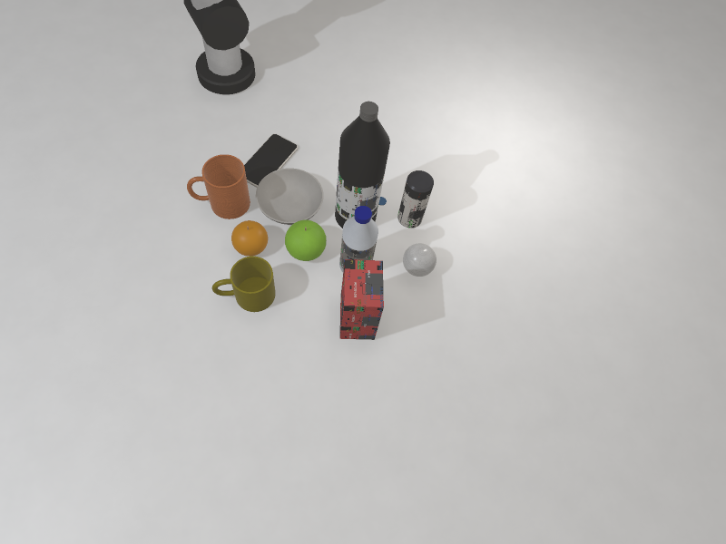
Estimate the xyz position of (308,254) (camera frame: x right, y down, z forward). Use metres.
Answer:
(-0.106, -0.034, 1.047)

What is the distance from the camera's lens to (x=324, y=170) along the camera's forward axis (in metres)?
1.209

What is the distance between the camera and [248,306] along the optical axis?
39.86 inches

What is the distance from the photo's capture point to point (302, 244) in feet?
3.400

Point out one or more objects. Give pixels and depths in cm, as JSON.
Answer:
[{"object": "phone", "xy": [269, 159], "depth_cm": 120.0}, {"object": "bottle", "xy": [361, 164], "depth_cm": 94.4}, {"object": "can", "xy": [415, 199], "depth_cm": 106.1}, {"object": "bowl", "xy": [289, 196], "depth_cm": 116.3}]

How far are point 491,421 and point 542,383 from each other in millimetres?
128

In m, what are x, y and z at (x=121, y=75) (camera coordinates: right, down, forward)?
(-0.573, -0.465, 1.290)

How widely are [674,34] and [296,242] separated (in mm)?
1284

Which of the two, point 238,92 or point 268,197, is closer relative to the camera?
point 268,197

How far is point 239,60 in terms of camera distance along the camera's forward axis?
1263mm

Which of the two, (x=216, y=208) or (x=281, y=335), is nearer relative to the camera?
(x=281, y=335)

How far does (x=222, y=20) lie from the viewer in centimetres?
112.8

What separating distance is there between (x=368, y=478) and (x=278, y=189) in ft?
1.999

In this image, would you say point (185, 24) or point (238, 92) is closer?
point (238, 92)

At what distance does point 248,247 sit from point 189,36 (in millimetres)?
673

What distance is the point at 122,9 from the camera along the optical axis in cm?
139.8

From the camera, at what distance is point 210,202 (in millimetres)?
1117

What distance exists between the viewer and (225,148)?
3.985ft
